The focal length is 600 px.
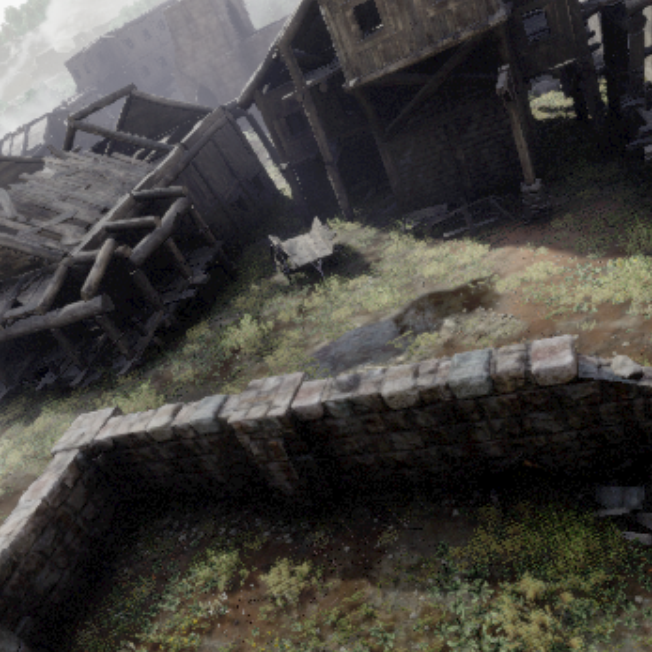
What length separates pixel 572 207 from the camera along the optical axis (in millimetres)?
20123

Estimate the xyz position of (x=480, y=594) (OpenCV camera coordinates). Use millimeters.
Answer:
(2320, 4101, 8921)

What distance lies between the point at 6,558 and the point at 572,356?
10465mm

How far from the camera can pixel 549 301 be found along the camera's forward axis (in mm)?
15712

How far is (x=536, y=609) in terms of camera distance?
8412mm

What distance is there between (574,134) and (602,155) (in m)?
3.94

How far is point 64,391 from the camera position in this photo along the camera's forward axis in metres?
21.9

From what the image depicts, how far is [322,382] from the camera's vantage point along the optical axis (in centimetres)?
1107

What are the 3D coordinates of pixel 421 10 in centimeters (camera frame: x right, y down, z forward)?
(280, -938, 1929)

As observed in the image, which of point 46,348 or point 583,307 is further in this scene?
point 46,348

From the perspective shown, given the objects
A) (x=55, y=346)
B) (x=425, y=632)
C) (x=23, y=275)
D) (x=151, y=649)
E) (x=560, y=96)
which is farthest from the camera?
(x=560, y=96)

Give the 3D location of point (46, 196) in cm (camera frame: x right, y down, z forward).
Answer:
(-1150, -521, 2456)

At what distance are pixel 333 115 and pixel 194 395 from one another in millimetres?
14246

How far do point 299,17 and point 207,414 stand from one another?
16131 mm

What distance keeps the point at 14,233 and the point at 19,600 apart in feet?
52.3

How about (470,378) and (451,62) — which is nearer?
(470,378)

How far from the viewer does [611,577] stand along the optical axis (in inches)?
333

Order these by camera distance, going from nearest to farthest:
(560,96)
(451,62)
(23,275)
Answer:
(451,62) < (23,275) < (560,96)

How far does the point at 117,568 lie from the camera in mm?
11946

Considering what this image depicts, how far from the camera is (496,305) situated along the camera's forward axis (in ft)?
53.9

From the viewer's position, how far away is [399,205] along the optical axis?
2489 centimetres

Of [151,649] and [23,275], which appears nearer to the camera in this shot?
[151,649]

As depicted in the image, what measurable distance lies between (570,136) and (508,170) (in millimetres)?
4804
